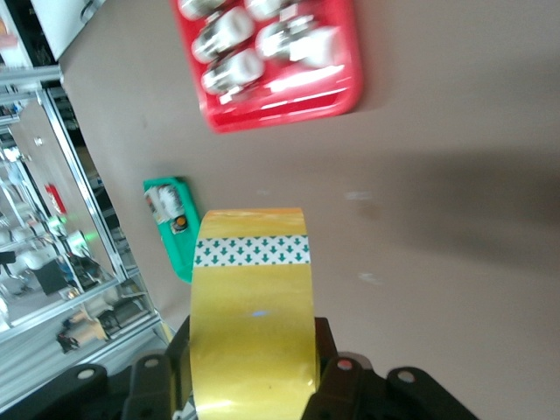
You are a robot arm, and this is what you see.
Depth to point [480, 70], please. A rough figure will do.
Looks like 30 cm.
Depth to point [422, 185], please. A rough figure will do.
Looks like 39 cm.
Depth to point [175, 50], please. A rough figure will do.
Looks like 66 cm.
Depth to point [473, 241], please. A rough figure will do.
Looks like 37 cm.
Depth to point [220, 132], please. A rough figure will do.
Looks like 60 cm.
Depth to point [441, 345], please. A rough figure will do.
Looks like 45 cm.
